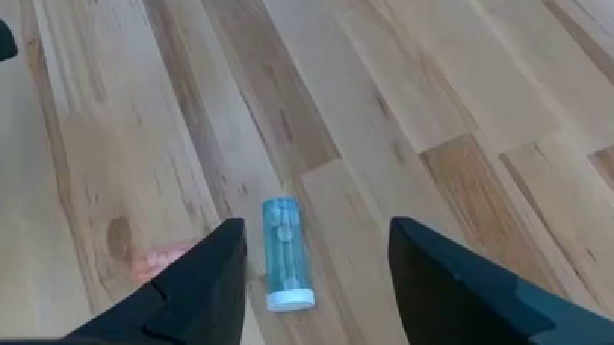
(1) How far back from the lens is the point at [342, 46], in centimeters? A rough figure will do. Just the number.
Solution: 35
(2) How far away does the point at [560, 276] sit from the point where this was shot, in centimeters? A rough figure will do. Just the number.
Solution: 28
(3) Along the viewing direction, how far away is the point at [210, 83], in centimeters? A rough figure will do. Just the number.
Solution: 35
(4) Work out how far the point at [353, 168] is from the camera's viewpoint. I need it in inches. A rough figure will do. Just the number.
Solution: 12
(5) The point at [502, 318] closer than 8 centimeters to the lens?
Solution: Yes.
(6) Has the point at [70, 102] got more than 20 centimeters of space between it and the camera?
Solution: Yes.
